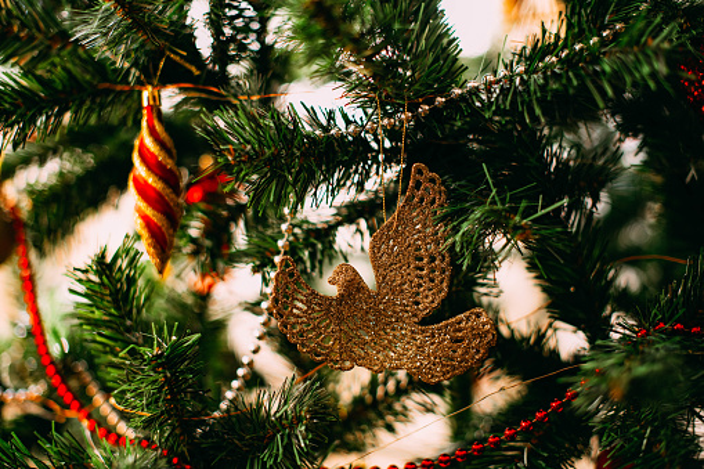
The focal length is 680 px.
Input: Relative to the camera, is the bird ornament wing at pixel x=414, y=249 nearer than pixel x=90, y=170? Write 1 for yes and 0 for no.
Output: 1
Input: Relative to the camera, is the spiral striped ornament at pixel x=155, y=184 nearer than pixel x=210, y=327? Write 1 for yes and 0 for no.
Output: 1
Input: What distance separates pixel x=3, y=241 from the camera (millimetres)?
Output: In this image, the depth of pixel x=3, y=241 is roughly 541 mm.
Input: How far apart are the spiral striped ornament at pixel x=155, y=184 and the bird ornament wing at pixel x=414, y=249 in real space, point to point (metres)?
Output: The real-world distance between the spiral striped ornament at pixel x=155, y=184 and the bird ornament wing at pixel x=414, y=249 is approximately 0.152 m.
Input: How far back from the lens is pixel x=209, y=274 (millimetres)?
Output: The range from the camera to pixel x=209, y=274 is 497 mm.
